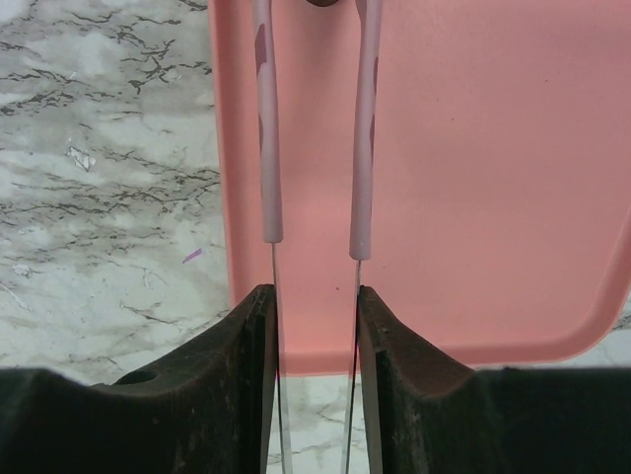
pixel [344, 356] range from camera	250 mm
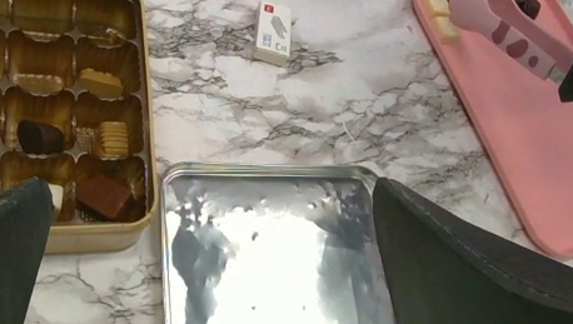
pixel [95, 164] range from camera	333 mm
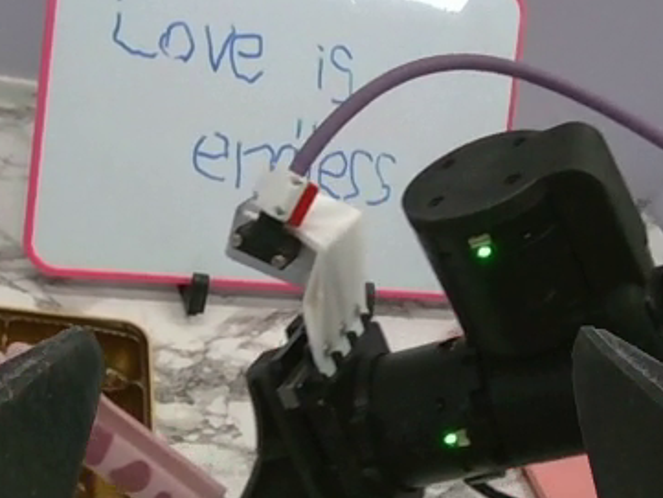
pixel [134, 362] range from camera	544 mm
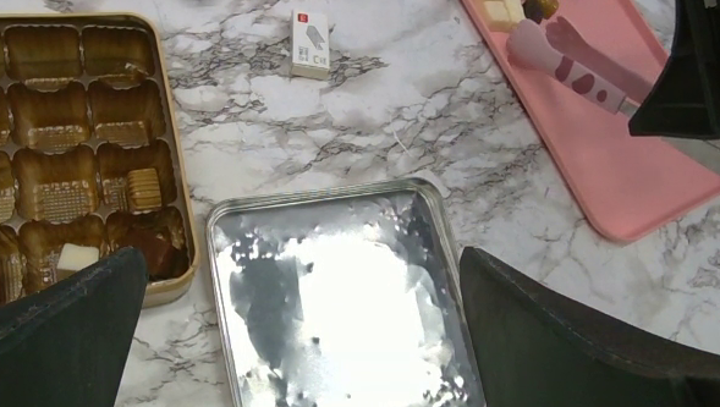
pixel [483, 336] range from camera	130 mm
